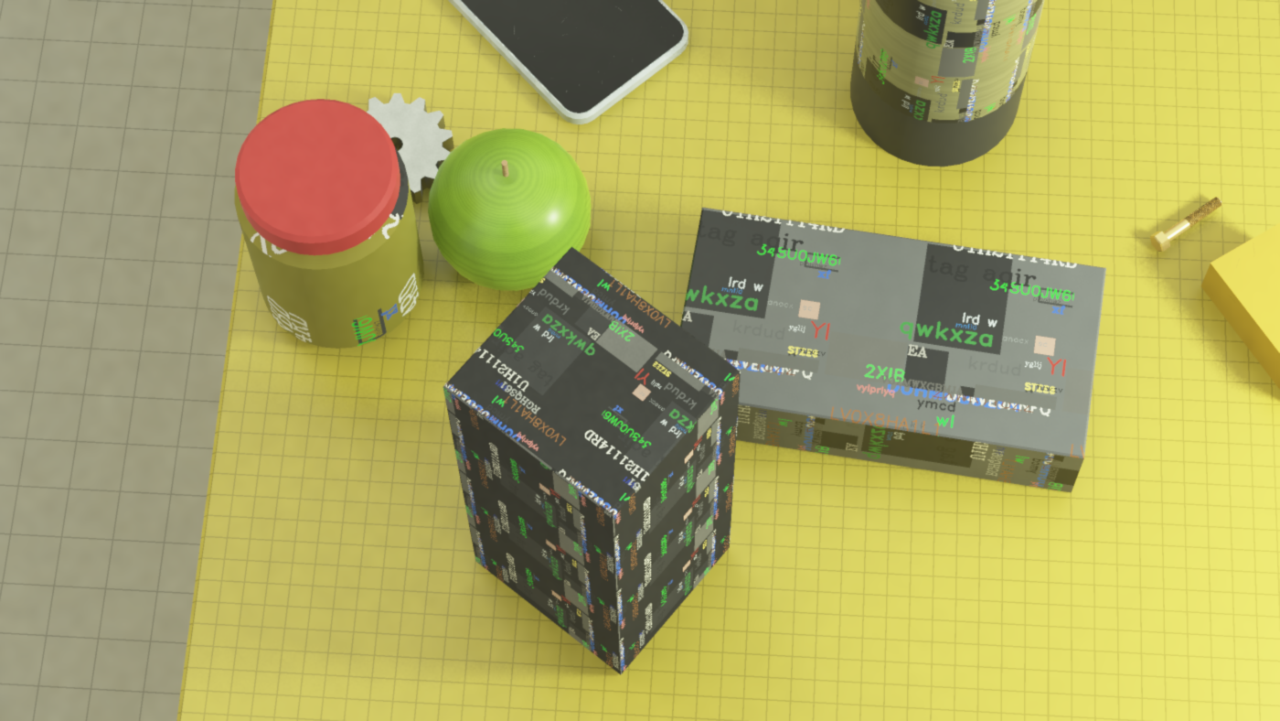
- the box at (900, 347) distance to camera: 113cm
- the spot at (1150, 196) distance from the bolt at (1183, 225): 2cm
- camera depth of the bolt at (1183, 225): 119cm
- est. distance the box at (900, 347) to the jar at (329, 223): 24cm
